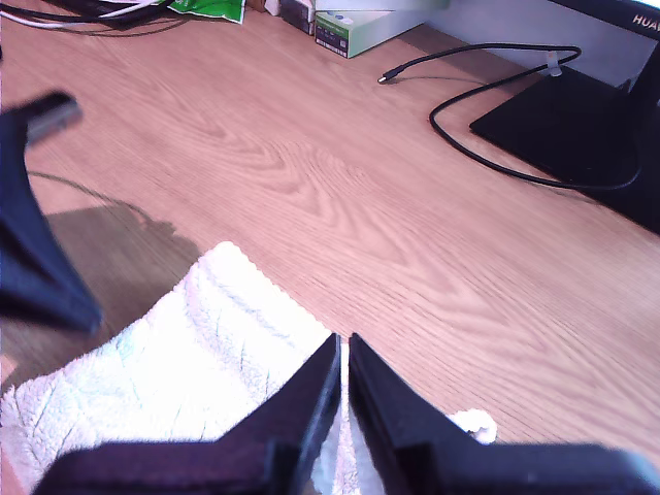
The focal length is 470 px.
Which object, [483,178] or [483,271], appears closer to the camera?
[483,271]

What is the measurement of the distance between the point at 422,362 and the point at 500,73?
0.363m

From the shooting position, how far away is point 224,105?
41.7 centimetres

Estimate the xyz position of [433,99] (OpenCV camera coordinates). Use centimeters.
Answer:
(9.3, -14.5, 45.0)

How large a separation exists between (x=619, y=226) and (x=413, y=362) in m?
0.202

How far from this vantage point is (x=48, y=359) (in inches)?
9.64

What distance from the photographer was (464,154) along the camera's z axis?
0.392 meters

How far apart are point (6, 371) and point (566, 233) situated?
13.94 inches

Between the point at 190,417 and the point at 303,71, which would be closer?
the point at 190,417

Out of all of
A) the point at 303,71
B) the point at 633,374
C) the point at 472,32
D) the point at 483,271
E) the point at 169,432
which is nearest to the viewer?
the point at 169,432

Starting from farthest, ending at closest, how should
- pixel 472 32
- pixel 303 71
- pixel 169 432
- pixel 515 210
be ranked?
pixel 472 32, pixel 303 71, pixel 515 210, pixel 169 432

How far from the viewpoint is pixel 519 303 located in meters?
0.290

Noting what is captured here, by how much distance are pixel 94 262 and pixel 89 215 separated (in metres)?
0.045

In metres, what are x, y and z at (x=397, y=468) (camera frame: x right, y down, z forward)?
(0.009, 0.033, 0.072)

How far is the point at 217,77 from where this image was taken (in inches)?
17.66

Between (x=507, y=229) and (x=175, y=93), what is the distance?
0.310 meters

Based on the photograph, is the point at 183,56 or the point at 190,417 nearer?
the point at 190,417

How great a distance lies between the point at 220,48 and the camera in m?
0.486

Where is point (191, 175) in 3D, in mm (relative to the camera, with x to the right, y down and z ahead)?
(-109, -56, 350)

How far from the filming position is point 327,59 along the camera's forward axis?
489mm

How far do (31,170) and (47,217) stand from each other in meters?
0.055

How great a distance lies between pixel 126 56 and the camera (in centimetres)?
46.2

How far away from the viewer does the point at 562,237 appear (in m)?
0.332
